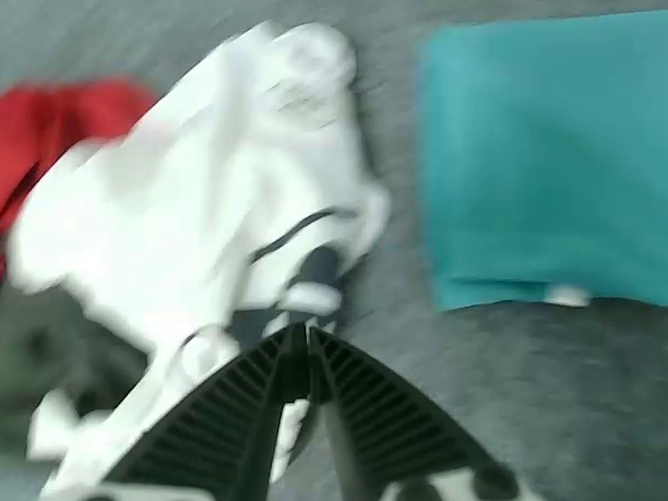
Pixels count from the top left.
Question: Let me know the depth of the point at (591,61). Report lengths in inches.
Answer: About 9.9 in.

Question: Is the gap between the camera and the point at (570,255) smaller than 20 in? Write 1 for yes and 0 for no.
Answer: 1

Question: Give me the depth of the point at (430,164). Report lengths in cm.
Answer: About 25.5 cm.

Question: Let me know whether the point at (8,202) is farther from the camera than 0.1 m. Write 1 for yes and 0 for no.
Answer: 1

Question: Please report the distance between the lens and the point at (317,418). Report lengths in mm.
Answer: About 255 mm.

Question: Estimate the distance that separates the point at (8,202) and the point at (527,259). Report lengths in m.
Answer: About 0.265 m.

